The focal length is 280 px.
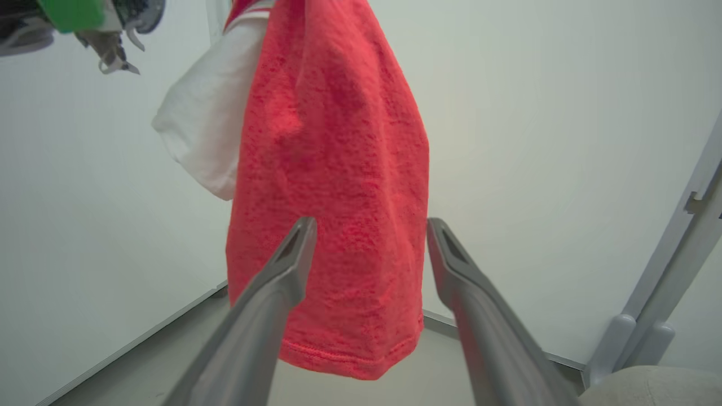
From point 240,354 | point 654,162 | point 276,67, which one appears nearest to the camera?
point 240,354

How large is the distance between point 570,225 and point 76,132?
93.2 centimetres

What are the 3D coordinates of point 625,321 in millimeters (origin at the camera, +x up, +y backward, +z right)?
(-202, -547, 544)

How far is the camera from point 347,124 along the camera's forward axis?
0.142 metres

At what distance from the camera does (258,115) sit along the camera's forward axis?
0.506 feet

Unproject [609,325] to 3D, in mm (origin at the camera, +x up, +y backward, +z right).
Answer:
(-217, -572, 532)

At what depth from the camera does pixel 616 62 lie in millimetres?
428

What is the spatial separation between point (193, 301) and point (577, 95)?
38.97 inches

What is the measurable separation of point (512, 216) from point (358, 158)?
1.806ft

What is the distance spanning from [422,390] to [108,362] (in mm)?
712

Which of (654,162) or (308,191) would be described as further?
(654,162)

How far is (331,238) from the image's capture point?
0.496 ft

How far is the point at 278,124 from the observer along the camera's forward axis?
0.152m

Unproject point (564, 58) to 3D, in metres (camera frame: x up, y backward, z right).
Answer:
(0.286, -0.457, 0.346)

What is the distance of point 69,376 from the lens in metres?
0.503

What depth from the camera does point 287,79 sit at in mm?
152

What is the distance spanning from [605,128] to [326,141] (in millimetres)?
563

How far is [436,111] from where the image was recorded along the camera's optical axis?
0.581 meters

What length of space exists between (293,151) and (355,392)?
65.8cm

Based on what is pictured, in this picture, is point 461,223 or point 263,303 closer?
point 263,303

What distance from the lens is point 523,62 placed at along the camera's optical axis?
0.485m

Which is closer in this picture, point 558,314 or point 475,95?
point 475,95

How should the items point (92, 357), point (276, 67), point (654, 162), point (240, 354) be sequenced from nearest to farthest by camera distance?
point (240, 354) < point (276, 67) < point (654, 162) < point (92, 357)
